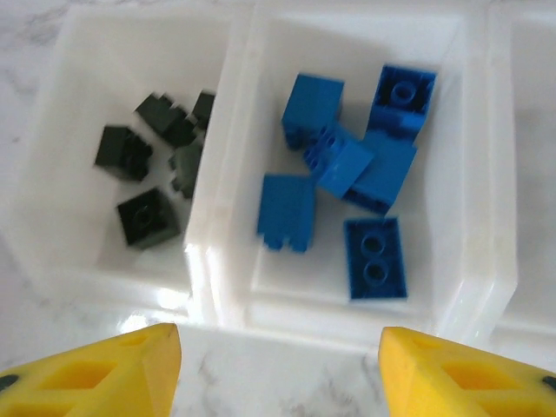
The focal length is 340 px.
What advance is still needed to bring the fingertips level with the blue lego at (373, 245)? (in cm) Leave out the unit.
10.5

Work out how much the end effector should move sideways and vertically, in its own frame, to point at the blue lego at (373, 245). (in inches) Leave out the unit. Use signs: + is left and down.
(-2.2, 1.2)

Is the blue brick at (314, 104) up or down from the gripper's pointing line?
up

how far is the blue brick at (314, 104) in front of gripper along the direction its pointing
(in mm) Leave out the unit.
157

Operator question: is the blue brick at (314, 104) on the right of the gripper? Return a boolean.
True

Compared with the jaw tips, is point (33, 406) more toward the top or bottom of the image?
Bottom

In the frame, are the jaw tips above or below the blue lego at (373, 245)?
Below

